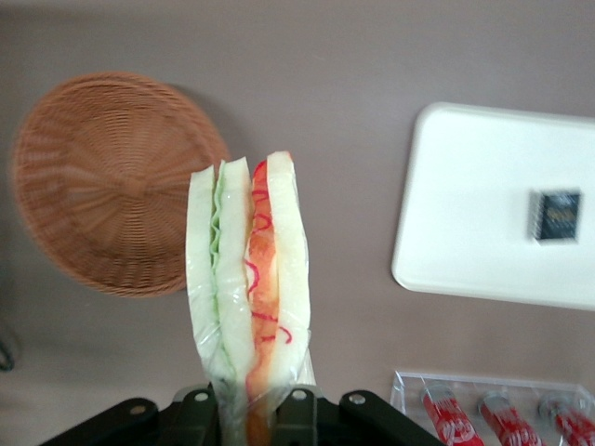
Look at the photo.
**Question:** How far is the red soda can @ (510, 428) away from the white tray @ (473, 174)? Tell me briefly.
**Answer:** The 3D distance between the red soda can @ (510, 428) and the white tray @ (473, 174) comes to 14.8 inches.

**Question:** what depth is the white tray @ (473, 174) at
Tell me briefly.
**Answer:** The white tray @ (473, 174) has a depth from the camera of 19.8 inches.

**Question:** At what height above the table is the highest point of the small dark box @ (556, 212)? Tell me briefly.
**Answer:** The top of the small dark box @ (556, 212) is 0.9 inches above the table.

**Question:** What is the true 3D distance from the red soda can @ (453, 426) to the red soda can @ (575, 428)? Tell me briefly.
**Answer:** distance from the red soda can @ (453, 426) to the red soda can @ (575, 428) is roughly 7.5 inches

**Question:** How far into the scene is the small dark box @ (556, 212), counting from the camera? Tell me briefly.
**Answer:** The depth of the small dark box @ (556, 212) is 19.4 inches.

